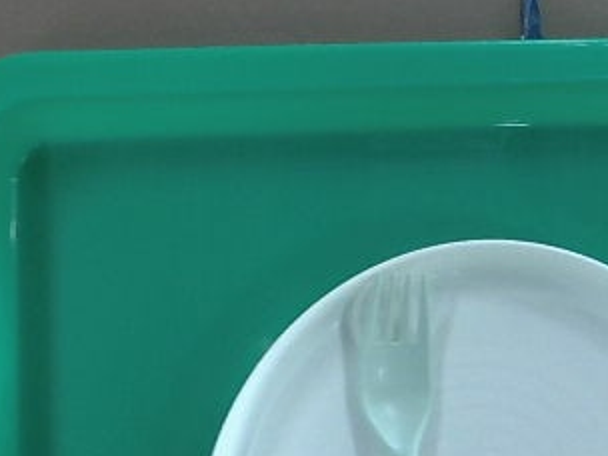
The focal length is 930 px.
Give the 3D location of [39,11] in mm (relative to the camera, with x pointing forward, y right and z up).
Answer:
(310, -89, 73)

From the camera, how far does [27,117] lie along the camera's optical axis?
0.285 meters

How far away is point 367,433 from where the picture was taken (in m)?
0.311

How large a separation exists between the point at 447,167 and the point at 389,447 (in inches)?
3.80

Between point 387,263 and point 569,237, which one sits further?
point 569,237

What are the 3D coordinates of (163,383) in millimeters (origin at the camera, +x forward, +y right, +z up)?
(309, -46, -51)

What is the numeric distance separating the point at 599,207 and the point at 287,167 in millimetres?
111

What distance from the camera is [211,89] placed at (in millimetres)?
283

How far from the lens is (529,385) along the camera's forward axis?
12.56 inches

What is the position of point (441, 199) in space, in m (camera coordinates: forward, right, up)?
(0.322, 0.047, 0.010)

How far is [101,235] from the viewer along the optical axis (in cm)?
30.8

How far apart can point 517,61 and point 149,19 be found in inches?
4.87

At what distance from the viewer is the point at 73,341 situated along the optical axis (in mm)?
306

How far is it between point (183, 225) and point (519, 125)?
12.2cm

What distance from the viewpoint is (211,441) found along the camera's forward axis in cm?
31.0

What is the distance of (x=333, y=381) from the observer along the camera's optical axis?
1.015 ft

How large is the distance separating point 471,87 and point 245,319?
0.106 m

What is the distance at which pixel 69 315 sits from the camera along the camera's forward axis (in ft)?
1.003

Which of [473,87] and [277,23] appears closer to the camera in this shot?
[473,87]

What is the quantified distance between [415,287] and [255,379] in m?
0.060

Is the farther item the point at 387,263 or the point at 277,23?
the point at 277,23
